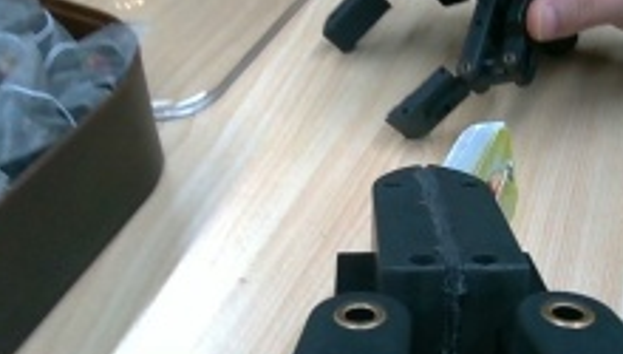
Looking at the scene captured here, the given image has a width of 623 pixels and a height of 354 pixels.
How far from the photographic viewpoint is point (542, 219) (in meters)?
0.289

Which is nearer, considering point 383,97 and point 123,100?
point 123,100

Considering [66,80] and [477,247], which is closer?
[477,247]

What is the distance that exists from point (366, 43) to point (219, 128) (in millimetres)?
115

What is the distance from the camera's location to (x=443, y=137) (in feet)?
1.086

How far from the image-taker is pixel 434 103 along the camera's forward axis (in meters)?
0.307

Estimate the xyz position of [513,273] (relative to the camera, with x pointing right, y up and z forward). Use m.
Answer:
(0.030, -0.014, 0.086)

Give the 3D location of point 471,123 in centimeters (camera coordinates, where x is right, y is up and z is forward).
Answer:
(8.9, 3.0, 33.9)

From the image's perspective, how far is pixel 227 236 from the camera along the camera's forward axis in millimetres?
281

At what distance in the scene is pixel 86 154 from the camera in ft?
0.807

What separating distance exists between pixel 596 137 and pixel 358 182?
0.462 feet

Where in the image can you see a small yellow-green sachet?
(485, 162)

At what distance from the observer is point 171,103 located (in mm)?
345

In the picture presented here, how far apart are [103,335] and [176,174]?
9.0 centimetres

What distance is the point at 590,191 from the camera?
302 millimetres

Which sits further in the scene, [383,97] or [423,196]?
[383,97]

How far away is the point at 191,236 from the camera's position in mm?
281

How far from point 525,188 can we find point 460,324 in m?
0.234
